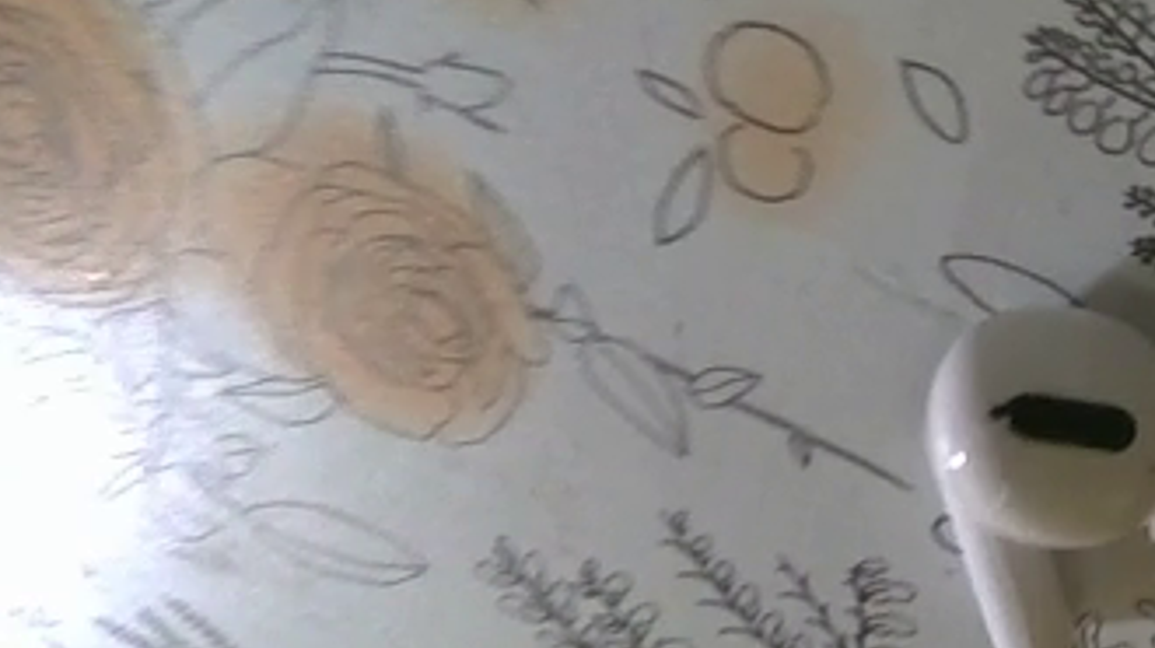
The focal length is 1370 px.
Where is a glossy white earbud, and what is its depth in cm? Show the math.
Position in the image: (1079, 432)
Edges: (995, 317), (1140, 528)
Apparent span = √((1140 - 995)² + (528 - 317)²) = 256 px
Physical span ≈ 1.8 cm
Distance from the camera = focal length × physical span / apparent span = 1370 × 1.8 / 256 = 9.6 cm
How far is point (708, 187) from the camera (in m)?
0.10
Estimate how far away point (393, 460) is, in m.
0.13
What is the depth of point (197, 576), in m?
0.15
